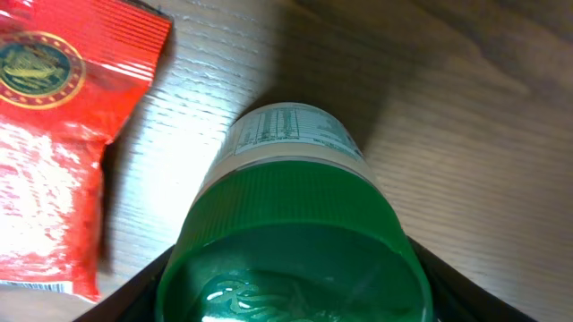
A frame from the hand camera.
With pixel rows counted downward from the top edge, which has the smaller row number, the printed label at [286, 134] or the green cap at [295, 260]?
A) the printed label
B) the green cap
A)
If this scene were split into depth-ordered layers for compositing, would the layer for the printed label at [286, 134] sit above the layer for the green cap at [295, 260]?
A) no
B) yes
A)
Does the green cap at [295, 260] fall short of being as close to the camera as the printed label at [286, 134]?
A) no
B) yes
A)
